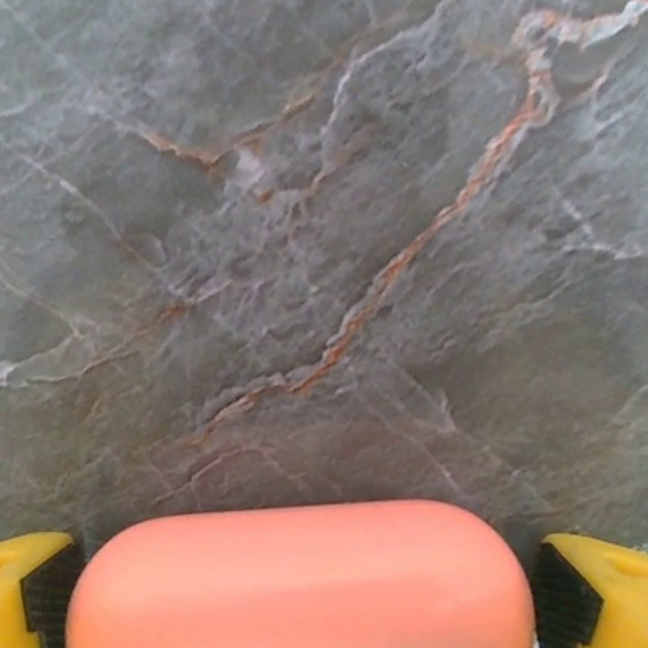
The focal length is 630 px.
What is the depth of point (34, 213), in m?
0.075
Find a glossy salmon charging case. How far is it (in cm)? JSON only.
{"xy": [365, 608], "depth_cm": 7.4}
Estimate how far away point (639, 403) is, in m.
0.082
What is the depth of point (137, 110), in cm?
7.0
